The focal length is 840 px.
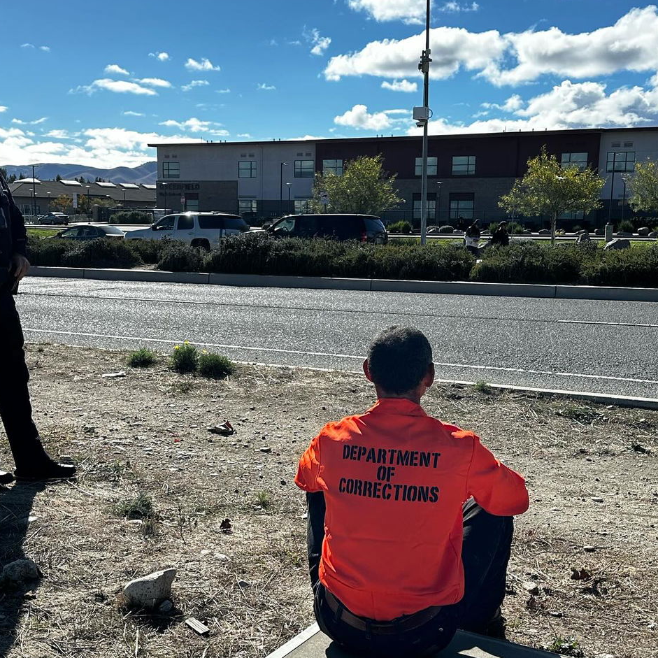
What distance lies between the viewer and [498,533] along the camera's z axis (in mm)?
2819

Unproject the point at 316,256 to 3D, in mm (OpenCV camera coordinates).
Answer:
(-299, -1707, 19782)

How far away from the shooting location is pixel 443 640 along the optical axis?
2622mm

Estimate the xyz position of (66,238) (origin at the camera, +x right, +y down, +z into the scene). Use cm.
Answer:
(-898, -311, 2873)

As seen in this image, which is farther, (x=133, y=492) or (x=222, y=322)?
(x=222, y=322)

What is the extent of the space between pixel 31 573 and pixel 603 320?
407 inches

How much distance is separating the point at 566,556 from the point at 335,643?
4.85ft

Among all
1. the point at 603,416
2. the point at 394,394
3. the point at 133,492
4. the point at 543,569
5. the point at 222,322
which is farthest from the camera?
the point at 222,322

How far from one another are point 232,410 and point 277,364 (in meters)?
1.88

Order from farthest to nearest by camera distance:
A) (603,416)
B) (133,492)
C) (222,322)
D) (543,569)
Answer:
(222,322) > (603,416) > (133,492) > (543,569)

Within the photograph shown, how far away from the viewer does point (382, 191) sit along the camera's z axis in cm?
5891

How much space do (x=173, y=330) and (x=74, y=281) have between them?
9450 millimetres

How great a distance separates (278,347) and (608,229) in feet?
142

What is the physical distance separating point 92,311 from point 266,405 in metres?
7.59

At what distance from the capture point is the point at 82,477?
4684 mm

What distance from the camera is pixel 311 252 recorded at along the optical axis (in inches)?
789

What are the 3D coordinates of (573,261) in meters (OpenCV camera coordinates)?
(5.26, -1.46, 18.18)

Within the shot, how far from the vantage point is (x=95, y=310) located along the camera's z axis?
13431 mm

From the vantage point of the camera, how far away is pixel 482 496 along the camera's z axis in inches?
101

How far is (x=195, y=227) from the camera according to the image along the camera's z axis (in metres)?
27.8

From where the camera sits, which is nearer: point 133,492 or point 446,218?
point 133,492

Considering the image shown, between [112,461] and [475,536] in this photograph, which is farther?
[112,461]

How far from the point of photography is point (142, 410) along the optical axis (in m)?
6.19
